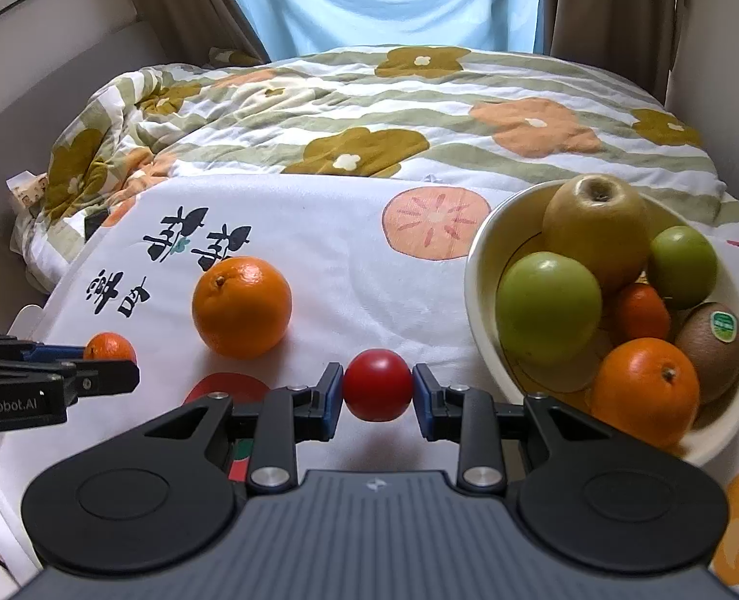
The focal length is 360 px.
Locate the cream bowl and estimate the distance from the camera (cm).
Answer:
(482, 260), 19.0 cm

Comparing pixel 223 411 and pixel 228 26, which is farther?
pixel 228 26

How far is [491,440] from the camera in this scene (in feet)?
0.231

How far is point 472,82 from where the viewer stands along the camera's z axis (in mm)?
796

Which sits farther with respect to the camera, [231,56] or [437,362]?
[231,56]

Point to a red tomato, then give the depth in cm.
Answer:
(377, 390), 12.9 cm

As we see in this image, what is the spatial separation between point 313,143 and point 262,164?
0.119 m

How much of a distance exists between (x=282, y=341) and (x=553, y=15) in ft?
4.672

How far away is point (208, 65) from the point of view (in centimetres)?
129.5

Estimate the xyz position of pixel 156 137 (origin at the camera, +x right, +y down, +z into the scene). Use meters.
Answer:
(-0.638, -0.475, 0.860)

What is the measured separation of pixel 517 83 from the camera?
2.512 ft

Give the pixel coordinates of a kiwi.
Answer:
(712, 349)

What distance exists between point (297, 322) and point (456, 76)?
2.953 ft

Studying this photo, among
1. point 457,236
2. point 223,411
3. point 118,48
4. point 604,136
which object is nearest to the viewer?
point 223,411

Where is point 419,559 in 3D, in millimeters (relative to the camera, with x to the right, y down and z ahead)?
(7, 36, 40)

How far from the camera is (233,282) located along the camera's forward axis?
0.186m

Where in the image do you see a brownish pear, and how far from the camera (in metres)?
(596,228), 0.164 metres

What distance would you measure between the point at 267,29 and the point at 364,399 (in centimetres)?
174.8

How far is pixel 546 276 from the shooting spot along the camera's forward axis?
0.497 feet

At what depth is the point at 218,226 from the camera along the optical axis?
11.64 inches

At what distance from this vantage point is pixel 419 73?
0.863m
